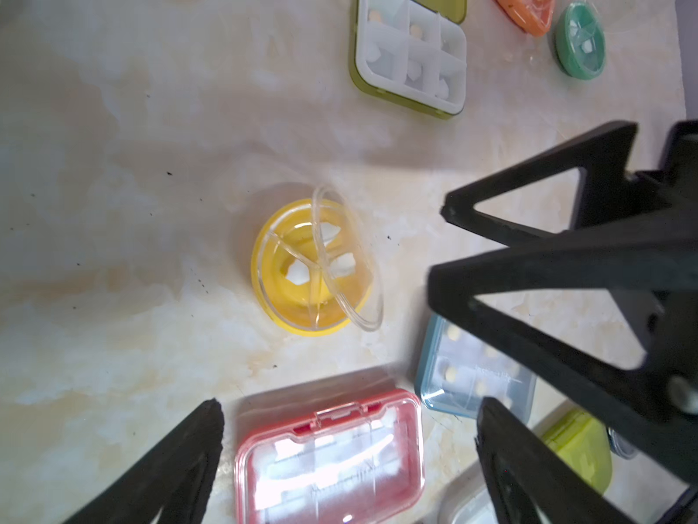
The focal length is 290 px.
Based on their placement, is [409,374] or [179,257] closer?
[179,257]

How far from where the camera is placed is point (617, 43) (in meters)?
0.366

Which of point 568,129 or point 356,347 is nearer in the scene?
point 356,347

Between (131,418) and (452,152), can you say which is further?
(452,152)

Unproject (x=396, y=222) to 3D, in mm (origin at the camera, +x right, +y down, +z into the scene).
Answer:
(35, -27, 213)

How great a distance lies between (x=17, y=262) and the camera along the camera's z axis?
12.6 centimetres

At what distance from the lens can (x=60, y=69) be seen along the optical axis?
0.436ft

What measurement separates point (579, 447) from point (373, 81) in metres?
0.340

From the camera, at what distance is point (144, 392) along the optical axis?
0.476 feet

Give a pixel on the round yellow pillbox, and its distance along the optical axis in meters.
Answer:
(305, 272), 0.180 meters

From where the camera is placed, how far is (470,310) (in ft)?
0.318

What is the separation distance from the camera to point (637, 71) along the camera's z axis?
38.9 centimetres

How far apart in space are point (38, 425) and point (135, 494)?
117mm

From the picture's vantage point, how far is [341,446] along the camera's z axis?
0.586 ft

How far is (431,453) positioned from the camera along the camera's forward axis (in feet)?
0.732

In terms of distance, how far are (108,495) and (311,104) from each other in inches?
7.49

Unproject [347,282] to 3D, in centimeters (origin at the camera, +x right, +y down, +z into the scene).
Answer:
(-0.1, 1.3, 19.4)

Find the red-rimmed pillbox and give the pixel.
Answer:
(328, 458)

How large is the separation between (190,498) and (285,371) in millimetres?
95
